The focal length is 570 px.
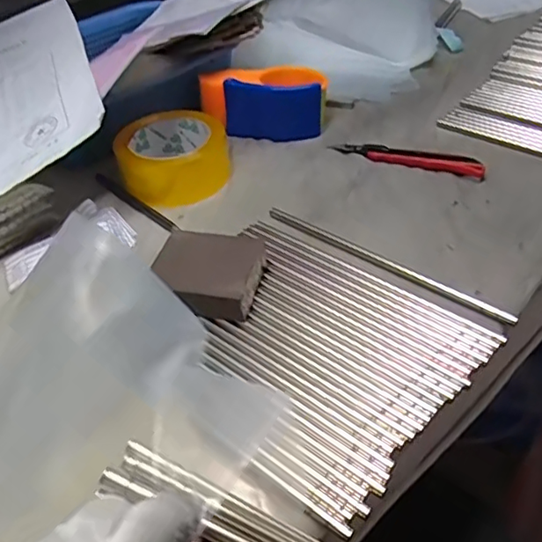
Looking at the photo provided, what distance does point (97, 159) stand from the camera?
1.979ft

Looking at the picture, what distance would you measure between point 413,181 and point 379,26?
35.6 cm

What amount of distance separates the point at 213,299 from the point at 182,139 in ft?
0.820

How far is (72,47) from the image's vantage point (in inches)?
22.81

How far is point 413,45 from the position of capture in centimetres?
73.4

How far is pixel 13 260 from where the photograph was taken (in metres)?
0.495

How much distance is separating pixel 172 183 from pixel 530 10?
627 millimetres

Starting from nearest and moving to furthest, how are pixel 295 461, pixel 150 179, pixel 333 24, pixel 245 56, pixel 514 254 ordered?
pixel 295 461 → pixel 514 254 → pixel 150 179 → pixel 245 56 → pixel 333 24

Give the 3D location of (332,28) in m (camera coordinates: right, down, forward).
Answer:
(0.087, -0.344, 0.816)

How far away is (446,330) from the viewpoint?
408 millimetres

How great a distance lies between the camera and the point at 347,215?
0.517 metres

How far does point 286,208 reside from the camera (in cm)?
52.2

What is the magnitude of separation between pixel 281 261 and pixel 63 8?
15.72 inches

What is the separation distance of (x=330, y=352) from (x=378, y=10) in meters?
0.638

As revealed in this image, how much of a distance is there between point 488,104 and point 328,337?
391 mm

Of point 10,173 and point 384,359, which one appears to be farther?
point 10,173

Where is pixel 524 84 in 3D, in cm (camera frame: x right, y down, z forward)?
(29.0, -21.3, 65.7)

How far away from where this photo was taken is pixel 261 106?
60.5 cm

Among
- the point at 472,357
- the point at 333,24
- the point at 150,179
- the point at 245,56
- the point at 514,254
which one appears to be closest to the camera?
the point at 472,357

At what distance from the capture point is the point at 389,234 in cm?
48.9

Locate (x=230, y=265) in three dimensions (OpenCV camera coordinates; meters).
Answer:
(-0.030, -0.004, 0.432)

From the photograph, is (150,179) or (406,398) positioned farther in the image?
(150,179)

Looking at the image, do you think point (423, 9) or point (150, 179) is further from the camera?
point (423, 9)
